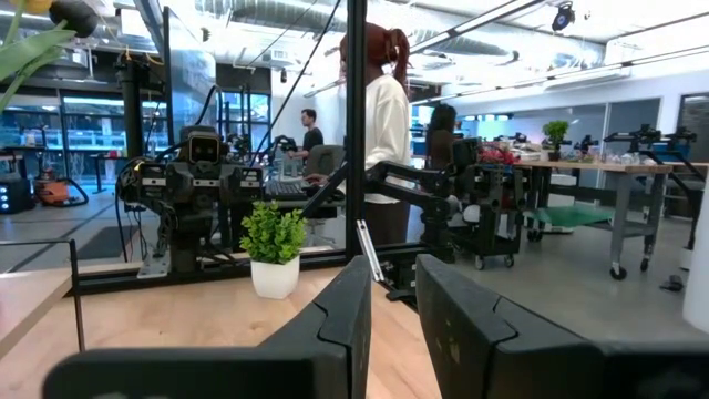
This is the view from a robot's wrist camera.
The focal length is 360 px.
Range to pixel (588, 85), in m? 5.49 m.
Pixel (573, 325) — depth, in m? 2.45 m.
How far away does pixel (493, 54) sit from the point where this was shot, in m? 5.46 m.
How far away from the viewer does pixel (324, 91) sit, in m? 5.59 m.
